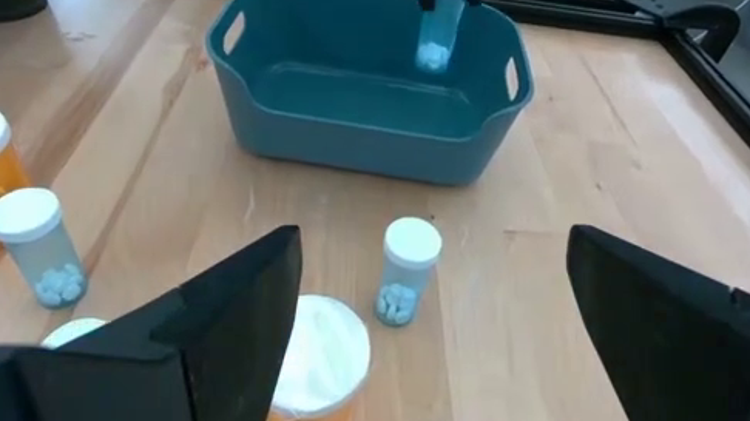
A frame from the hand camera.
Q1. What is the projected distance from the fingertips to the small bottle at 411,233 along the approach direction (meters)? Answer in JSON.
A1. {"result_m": 0.109}

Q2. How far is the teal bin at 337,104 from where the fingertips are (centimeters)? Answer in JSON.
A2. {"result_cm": 29.9}

